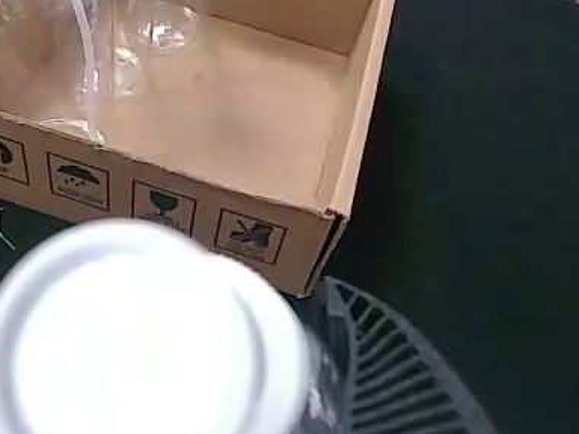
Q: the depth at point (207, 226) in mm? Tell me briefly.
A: Maybe 240 mm.
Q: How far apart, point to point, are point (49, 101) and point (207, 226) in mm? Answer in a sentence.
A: The distance is about 88 mm.
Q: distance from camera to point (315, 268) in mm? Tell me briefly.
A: 246 mm, roughly.
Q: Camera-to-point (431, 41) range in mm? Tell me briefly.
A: About 366 mm from the camera.
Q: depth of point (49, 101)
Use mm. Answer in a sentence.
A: That's 266 mm.
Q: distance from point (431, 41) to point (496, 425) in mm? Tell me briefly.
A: Just about 202 mm.
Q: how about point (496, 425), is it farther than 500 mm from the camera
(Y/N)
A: N
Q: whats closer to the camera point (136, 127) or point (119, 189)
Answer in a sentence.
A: Point (119, 189) is closer.
